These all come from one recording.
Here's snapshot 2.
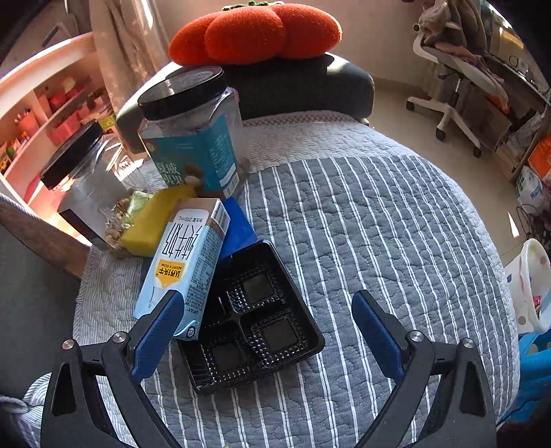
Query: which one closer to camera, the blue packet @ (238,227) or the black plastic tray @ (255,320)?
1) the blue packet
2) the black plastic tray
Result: 2) the black plastic tray
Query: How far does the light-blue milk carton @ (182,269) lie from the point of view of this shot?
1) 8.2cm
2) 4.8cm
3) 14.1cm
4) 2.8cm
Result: 3) 14.1cm
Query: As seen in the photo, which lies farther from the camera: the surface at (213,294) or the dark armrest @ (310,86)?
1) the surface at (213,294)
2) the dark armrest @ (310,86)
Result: 2) the dark armrest @ (310,86)
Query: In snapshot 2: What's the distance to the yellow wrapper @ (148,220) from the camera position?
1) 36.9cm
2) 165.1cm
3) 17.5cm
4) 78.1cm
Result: 3) 17.5cm
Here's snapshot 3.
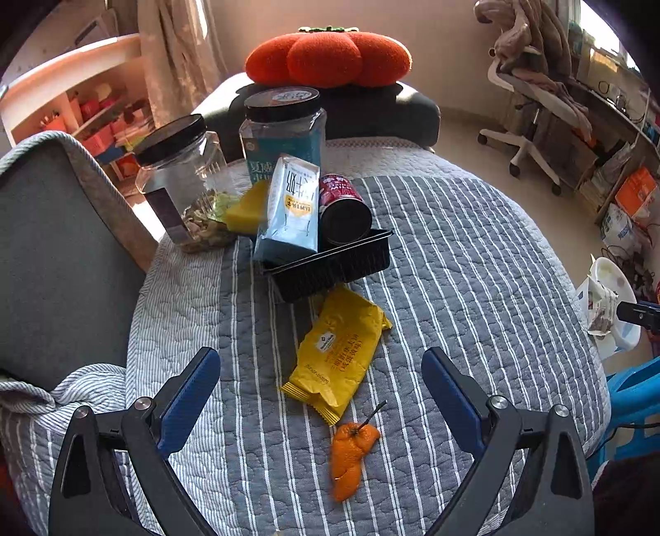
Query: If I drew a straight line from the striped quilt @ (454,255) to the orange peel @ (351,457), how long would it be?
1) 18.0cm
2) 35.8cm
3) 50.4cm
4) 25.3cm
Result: 4) 25.3cm
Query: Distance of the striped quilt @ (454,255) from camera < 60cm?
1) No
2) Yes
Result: 2) Yes
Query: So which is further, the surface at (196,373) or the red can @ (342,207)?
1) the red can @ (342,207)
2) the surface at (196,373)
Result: 1) the red can @ (342,207)
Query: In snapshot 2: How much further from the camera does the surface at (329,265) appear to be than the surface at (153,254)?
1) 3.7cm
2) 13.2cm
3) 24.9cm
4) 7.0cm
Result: 1) 3.7cm
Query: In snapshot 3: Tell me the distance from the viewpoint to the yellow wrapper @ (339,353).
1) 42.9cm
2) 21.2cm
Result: 2) 21.2cm
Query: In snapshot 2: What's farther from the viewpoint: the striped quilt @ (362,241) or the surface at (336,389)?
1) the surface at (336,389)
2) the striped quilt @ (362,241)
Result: 2) the striped quilt @ (362,241)
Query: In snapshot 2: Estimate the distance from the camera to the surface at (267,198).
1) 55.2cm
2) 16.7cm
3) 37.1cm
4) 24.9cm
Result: 4) 24.9cm
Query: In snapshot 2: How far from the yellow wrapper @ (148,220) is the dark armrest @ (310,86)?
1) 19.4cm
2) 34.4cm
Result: 2) 34.4cm
